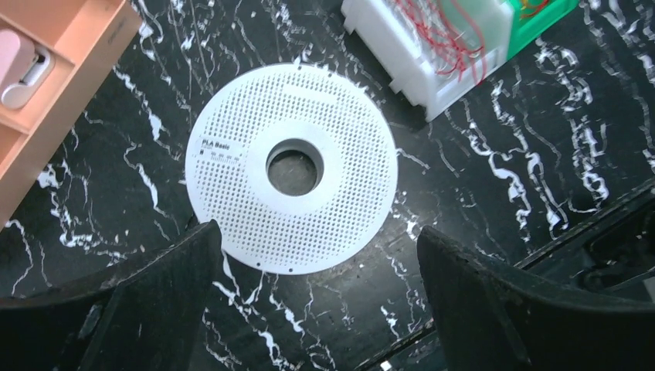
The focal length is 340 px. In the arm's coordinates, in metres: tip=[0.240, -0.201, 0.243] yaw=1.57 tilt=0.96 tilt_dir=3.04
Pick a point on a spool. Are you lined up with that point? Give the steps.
Spool: at (340, 193)
Going straight down, the gripper lands at: (294, 221)
Error right in the image ≈ 0.043 m
Error up in the image ≈ 0.026 m
Image right, in the arm's axes = (cos(yaw), sin(yaw)) = (cos(1.57), sin(1.57)) = (0.001, 1.000)
Image up, in the arm's axes = (-sin(yaw), cos(yaw)) = (-1.000, 0.001)
Move = error right · image right + error up · image up = 0.043 · (0.001, 1.000) + 0.026 · (-1.000, 0.001) = (-0.026, 0.043) m
New position = tip + move = (0.240, -0.201) + (-0.026, 0.043) = (0.214, -0.158) m
Distance to move = √((-0.026)² + 0.043²) = 0.050 m
Lined up (within 0.02 m)? 0.050 ≥ 0.02, so no
